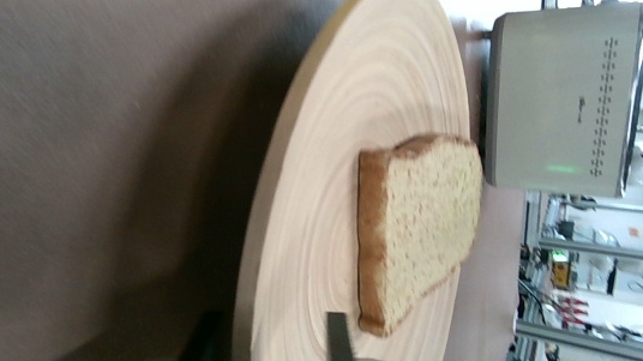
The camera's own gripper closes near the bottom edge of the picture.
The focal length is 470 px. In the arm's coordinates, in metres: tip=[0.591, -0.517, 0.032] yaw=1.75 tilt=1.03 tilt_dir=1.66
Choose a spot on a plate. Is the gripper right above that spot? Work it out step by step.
Plate: pixel (312, 247)
Going straight down, the gripper lands at: (267, 353)
Error right in the picture ≈ 0.067 m
Error up in the picture ≈ 0.018 m
Picture right, in the arm's axes = (cos(yaw), sin(yaw)) = (cos(1.75), sin(1.75)) = (-0.178, 0.984)
Picture up, in the arm's axes = (-sin(yaw), cos(yaw)) = (-0.984, -0.178)
Move = error right × picture right + error up × picture up = 0.067 × (-0.178, 0.984) + 0.018 × (-0.984, -0.178) = (-0.030, 0.063) m
Goal = tip + move = (0.591, -0.517) + (-0.030, 0.063) = (0.561, -0.454) m
Distance to move = √((-0.030)² + 0.063²) = 0.070 m
Lined up (within 0.02 m)? 0.070 ≥ 0.02, so no
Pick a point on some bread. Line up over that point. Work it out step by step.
Bread: pixel (420, 222)
Going straight down, the gripper lands at: (267, 353)
Error right in the picture ≈ 0.169 m
Error up in the picture ≈ 0.010 m
Picture right, in the arm's axes = (cos(yaw), sin(yaw)) = (cos(1.75), sin(1.75)) = (-0.178, 0.984)
Picture up, in the arm's axes = (-sin(yaw), cos(yaw)) = (-0.984, -0.178)
Move = error right × picture right + error up × picture up = 0.169 × (-0.178, 0.984) + 0.010 × (-0.984, -0.178) = (-0.040, 0.165) m
Goal = tip + move = (0.591, -0.517) + (-0.040, 0.165) = (0.551, -0.352) m
Distance to move = √((-0.040)² + 0.165²) = 0.170 m
Lined up before the move (within 0.02 m)? 0.170 ≥ 0.02, so no
